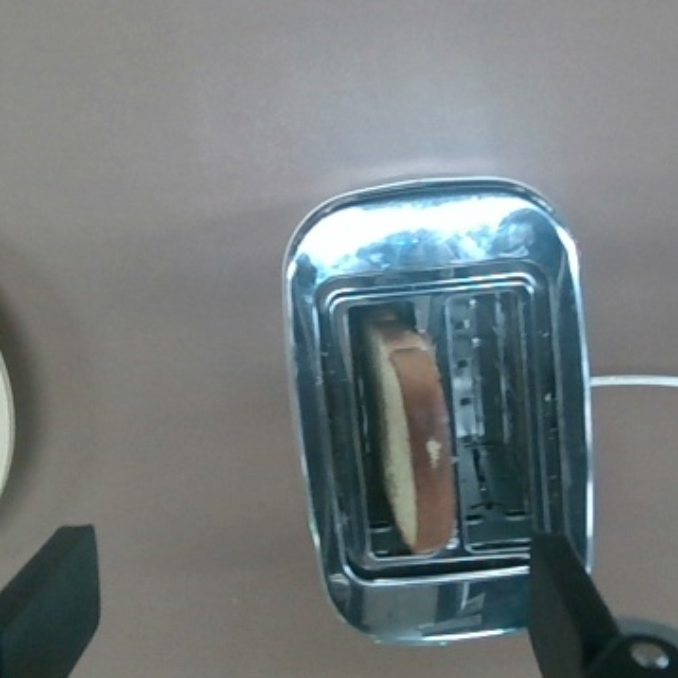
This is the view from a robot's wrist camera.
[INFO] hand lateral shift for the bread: 1.3 in to the right.
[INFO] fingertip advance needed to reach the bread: 6.5 in.
